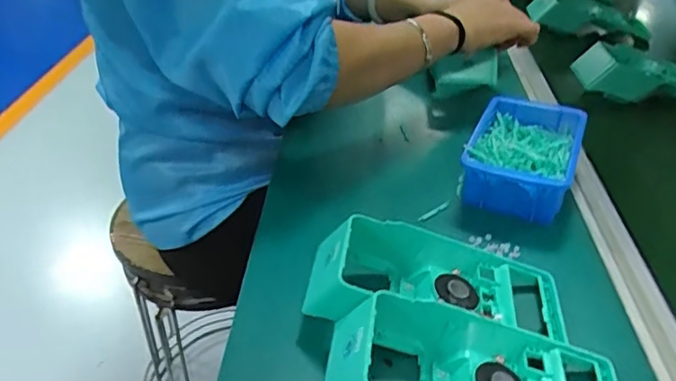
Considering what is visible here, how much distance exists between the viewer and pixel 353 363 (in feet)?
1.136

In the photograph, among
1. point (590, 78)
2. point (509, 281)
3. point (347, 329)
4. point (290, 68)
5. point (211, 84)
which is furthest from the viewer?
point (590, 78)

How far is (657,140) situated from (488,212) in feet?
1.102

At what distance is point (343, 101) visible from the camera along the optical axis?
54.8 cm

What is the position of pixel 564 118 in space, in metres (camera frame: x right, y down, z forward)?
(0.234, -0.075, 0.589)

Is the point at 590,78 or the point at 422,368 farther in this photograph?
the point at 590,78

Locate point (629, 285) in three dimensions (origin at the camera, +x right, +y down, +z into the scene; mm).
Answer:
(237, 77, 461)

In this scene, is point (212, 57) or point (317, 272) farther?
point (212, 57)

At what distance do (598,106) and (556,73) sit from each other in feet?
0.903

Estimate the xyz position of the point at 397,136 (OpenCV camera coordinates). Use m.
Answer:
(0.069, -0.063, 0.658)

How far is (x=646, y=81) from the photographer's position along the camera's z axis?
0.709 metres

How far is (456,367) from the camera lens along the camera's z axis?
0.381m

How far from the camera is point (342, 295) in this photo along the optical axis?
39.9 cm

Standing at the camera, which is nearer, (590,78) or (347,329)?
(347,329)

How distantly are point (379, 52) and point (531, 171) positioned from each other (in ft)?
0.598

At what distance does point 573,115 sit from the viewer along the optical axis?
580mm

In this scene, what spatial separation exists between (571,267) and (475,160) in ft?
0.402

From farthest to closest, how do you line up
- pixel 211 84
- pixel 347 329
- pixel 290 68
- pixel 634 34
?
pixel 634 34
pixel 211 84
pixel 290 68
pixel 347 329

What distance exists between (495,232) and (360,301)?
18.9 cm

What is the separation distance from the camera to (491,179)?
20.09 inches

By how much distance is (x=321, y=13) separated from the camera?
495 mm

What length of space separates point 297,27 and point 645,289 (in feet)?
1.177

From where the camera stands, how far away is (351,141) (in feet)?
2.167
